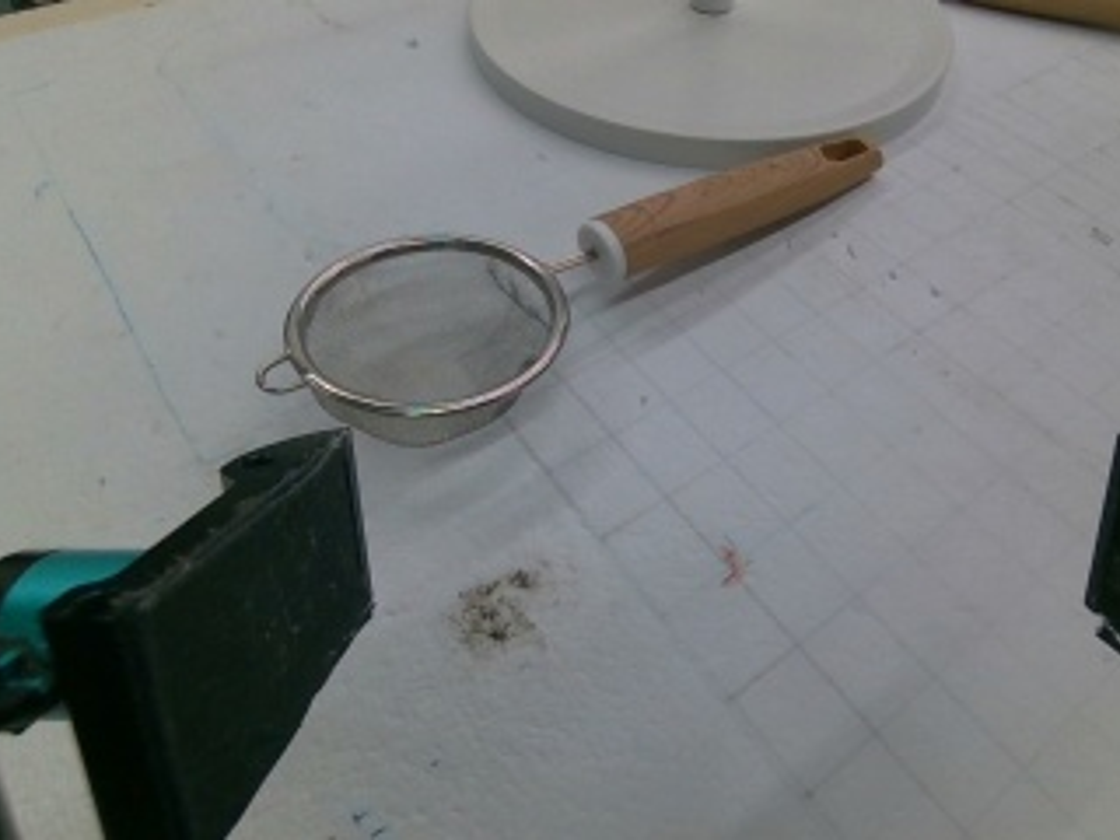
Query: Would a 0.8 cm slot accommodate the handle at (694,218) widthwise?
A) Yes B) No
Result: B
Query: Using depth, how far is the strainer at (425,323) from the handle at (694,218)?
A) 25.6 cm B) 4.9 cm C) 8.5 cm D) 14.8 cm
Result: C
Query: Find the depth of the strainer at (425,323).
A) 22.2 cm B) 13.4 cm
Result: A
